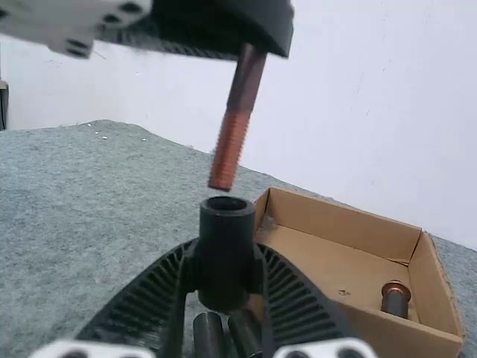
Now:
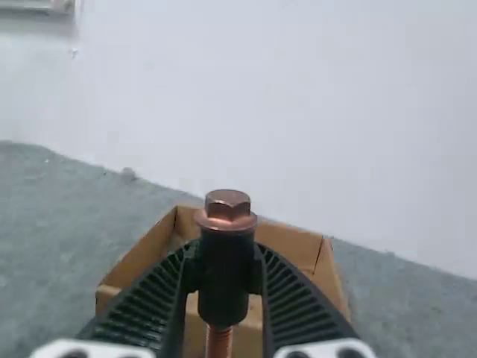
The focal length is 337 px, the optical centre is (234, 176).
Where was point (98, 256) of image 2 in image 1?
[194, 229]
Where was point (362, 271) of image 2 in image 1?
[461, 271]
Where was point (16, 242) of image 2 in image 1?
[125, 209]
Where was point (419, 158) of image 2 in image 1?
out of view
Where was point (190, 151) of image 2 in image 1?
[277, 135]
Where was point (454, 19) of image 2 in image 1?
out of view
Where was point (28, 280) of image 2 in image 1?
[138, 243]
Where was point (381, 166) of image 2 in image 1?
out of view
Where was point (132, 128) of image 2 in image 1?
[221, 111]
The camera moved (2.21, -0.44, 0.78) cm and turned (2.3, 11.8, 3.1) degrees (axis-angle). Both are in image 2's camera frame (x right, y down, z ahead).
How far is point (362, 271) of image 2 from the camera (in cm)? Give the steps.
Same point in image 1: (461, 271)
Lens distortion: small
With the camera's turn undone = (461, 271) rotated by (-2.3, -11.8, -3.1) degrees = (378, 265)
Parallax in x = 378 - 362 = 16 px
Pixels from centre = 378 - 234 = 144 px
Depth = (focal length * move right - pixels from centre * move ahead) / parallax = (337 * 2.21 - 144 * 0.78) / 16 = (744.77 - 112.32) / 16 = 632.45 / 16 = 39.5 cm
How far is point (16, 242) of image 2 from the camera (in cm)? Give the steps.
Same point in image 1: (125, 209)
Lens distortion: small
With the camera's turn undone = (125, 209) rotated by (-2.3, -11.8, -3.1) degrees = (43, 235)
Parallax in x = 43 - 16 = 27 px
Pixels from centre = 43 - 234 = -191 px
Depth = (focal length * move right - pixels from centre * move ahead) / parallax = (337 * 2.21 - (-191) * 0.78) / 27 = (744.77 - (-148.98)) / 27 = 893.75 / 27 = 33.1 cm
